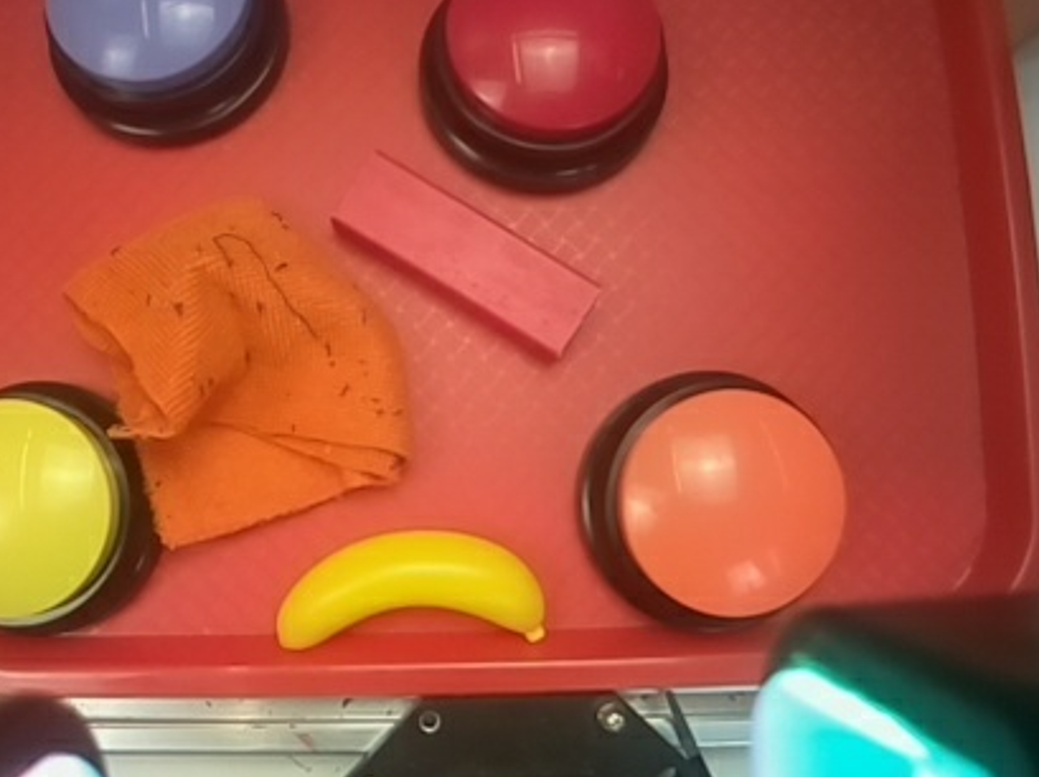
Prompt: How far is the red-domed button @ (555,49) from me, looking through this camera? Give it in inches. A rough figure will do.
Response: It's about 11 in away.

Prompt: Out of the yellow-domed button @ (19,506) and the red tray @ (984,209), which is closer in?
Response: That would be the yellow-domed button.

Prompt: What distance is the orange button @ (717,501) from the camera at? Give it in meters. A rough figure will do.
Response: Its depth is about 0.27 m.

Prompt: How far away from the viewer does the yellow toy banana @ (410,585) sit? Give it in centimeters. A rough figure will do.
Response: Somewhere near 28 cm.

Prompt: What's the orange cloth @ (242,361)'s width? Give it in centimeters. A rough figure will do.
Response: About 9 cm.

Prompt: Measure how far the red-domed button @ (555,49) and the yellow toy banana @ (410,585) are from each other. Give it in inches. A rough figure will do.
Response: Somewhere around 7 in.

